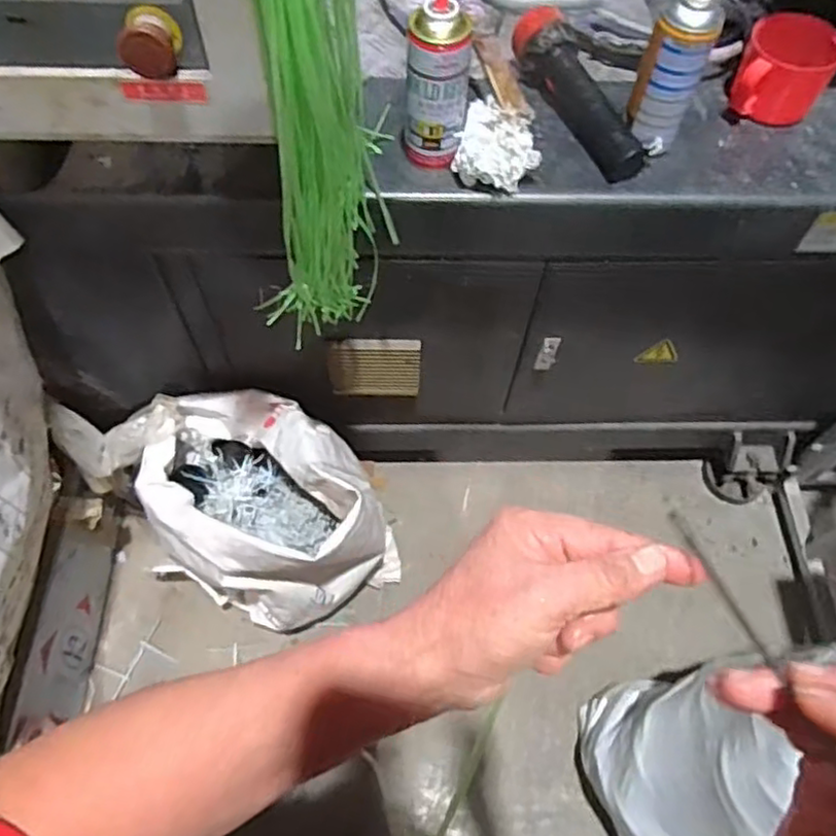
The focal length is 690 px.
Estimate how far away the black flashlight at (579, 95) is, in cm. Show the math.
Edges: (522, 14), (625, 181)
True size ≈ 23.1 cm
Size in pixels = √((625 - 522)² + (181 - 14)²) = 196 px
Distance = focal length · true size / size in pixels = 690 · 23.1 / 196 = 81.3 cm
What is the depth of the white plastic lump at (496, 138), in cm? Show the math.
Edges: (491, 95), (463, 185)
True size ≈ 10.7 cm
Size in pixels = √((491 - 463)² + (185 - 95)²) = 94 px
Distance = focal length · true size / size in pixels = 690 · 10.7 / 94 = 78.5 cm
